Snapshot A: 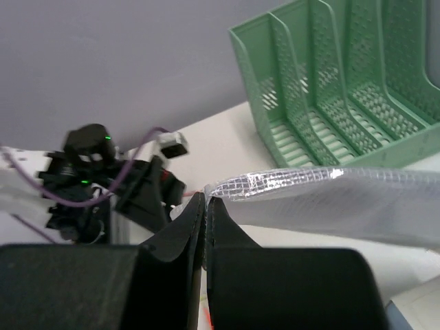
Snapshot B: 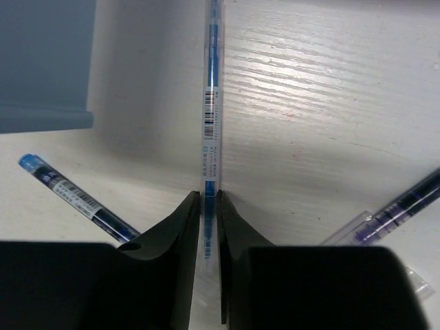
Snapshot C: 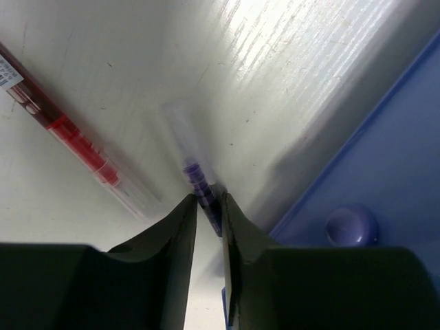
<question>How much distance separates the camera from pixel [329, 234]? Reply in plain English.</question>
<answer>The camera sees pixel [329, 234] at a depth of 10.9 cm.</answer>
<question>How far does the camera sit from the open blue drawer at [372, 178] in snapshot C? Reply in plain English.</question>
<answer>The range from the camera to the open blue drawer at [372, 178] in snapshot C is 10.8 cm.</answer>
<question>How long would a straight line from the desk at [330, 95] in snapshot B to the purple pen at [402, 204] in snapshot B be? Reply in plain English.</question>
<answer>The segment joining the desk at [330, 95] in snapshot B and the purple pen at [402, 204] in snapshot B has a length of 6.5 cm.</answer>
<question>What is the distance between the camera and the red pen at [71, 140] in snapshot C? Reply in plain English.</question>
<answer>The image puts the red pen at [71, 140] in snapshot C at a depth of 11.6 cm.</answer>
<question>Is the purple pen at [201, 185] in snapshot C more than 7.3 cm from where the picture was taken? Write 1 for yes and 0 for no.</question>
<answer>1</answer>
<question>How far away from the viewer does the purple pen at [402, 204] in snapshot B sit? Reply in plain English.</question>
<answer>The z-distance from the camera to the purple pen at [402, 204] in snapshot B is 13.2 cm.</answer>
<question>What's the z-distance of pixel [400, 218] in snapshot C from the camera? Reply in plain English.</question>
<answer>Pixel [400, 218] in snapshot C sits 9.2 cm from the camera.</answer>
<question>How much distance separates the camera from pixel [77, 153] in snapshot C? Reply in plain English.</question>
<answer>Relative to the camera, pixel [77, 153] in snapshot C sits at a depth of 12.0 cm.</answer>
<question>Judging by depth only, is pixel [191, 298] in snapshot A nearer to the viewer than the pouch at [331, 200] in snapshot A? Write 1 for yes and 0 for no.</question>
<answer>1</answer>
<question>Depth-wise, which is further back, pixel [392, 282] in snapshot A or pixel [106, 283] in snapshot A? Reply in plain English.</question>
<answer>From the camera's viewpoint, the farther of pixel [392, 282] in snapshot A and pixel [106, 283] in snapshot A is pixel [392, 282] in snapshot A.</answer>
